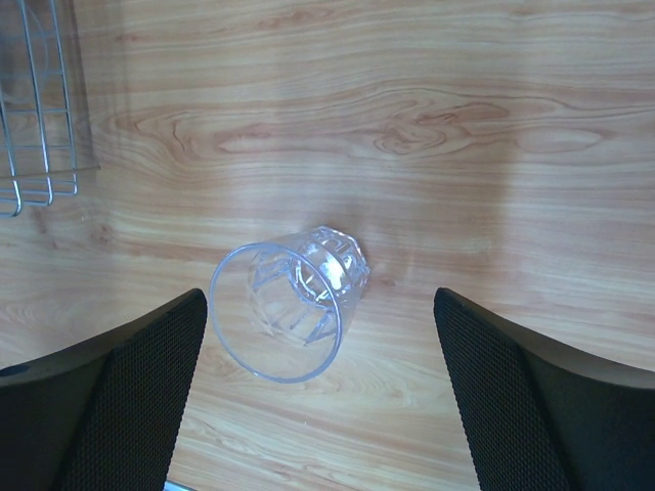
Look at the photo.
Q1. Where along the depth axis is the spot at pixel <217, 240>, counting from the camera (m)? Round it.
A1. 0.33 metres.

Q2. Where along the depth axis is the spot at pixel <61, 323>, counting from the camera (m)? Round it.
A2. 0.43 metres.

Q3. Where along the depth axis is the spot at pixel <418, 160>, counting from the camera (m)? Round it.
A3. 0.26 metres.

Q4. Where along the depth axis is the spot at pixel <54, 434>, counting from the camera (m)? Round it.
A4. 0.07 metres.

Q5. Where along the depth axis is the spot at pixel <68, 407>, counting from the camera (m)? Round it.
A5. 0.07 metres.

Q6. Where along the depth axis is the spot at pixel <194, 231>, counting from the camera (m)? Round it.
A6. 0.34 metres.

